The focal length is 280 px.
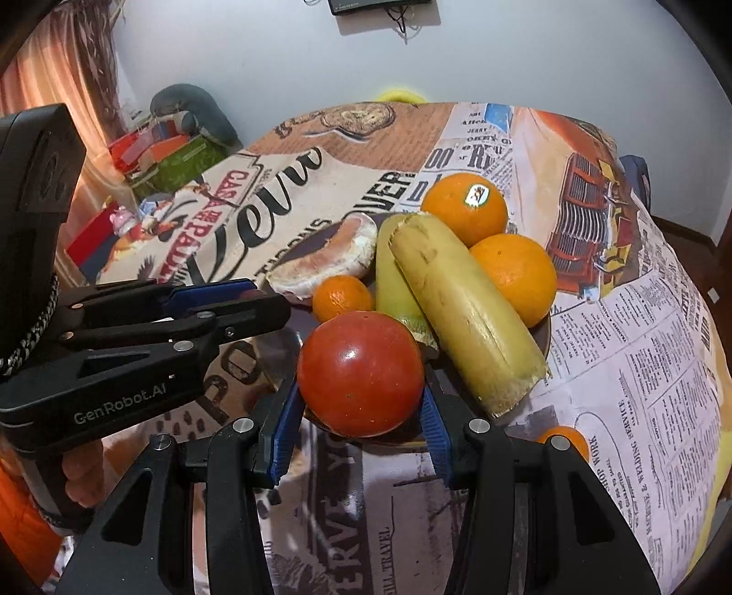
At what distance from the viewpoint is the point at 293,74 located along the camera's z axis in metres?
0.966

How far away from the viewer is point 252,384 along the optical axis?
0.174m

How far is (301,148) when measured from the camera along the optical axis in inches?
15.25

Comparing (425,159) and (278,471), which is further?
(425,159)

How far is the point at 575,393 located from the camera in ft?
0.406

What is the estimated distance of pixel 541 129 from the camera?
294 millimetres

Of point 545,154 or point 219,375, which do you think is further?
point 545,154

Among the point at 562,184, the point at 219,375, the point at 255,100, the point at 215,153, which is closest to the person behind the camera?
the point at 219,375

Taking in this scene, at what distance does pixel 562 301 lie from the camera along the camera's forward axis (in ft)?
0.537

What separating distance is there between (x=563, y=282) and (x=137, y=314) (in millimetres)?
280

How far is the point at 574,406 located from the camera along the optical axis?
0.120 m

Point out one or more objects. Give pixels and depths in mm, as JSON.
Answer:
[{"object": "small orange fruit", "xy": [579, 441], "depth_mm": 92}, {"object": "red tomato", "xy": [360, 373], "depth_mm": 88}]

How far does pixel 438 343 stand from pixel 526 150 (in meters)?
0.314

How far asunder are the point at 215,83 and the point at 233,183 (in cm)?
130.3

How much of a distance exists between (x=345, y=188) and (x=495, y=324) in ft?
0.897

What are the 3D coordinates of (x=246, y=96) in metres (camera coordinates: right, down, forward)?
(-0.569, -1.054, 1.076)

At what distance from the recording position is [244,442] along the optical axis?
0.068m

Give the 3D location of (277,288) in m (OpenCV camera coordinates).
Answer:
(-0.054, -0.010, 0.184)
